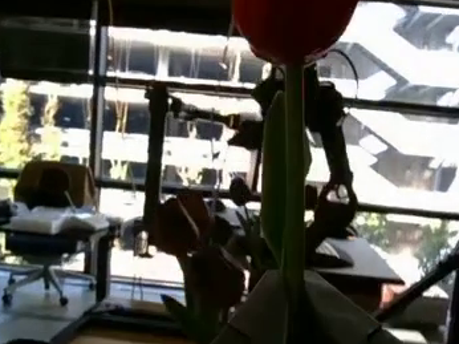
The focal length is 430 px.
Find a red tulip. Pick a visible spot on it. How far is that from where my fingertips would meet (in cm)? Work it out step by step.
Where the fingertips would meet: at (294, 290), depth ≈ 11.0 cm
Red tulip: at (293, 5), depth ≈ 9.1 cm
Ahead = object depth - fingertip depth = 9.1 - 11.0 = -1.9 cm
Right of the fingertips ≈ -0.2 cm
Down from the fingertips ≈ -6.3 cm
Total distance = √(ahead² + right² + down²) = √((-1.9)² + (-0.2)² + (-6.3)²) = 6.6 cm
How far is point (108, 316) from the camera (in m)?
0.880
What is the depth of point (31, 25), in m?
3.344
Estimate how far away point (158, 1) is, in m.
3.313
